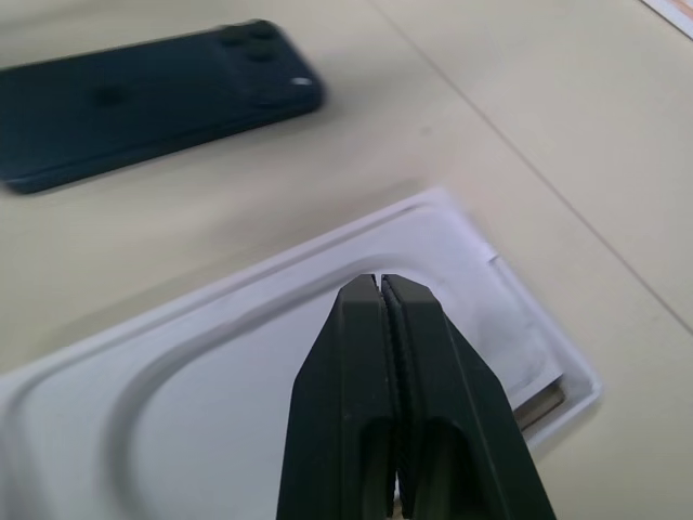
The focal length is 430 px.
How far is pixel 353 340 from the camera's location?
0.222ft

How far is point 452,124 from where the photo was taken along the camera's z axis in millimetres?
234

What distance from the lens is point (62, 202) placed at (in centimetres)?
18.1

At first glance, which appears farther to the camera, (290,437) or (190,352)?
(190,352)

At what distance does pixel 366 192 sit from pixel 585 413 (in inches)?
4.84

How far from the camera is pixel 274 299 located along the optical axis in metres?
0.153

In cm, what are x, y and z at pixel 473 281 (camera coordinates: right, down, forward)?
(5.3, 0.9, 17.0)

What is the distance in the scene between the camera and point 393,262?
6.63 inches

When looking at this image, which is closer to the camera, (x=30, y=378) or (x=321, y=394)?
(x=321, y=394)

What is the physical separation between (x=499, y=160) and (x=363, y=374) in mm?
193

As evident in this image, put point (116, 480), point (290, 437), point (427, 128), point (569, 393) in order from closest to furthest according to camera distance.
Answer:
1. point (290, 437)
2. point (116, 480)
3. point (569, 393)
4. point (427, 128)

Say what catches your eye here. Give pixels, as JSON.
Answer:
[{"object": "white insert", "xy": [217, 401]}]

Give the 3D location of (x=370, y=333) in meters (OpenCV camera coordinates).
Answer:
(0.005, 0.012, 0.069)

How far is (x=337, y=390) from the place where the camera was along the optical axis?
60mm

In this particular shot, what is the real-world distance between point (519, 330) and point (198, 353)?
11.6 cm

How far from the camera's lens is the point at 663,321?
0.605 feet

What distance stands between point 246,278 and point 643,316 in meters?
0.170

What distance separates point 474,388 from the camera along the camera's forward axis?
6.3 cm
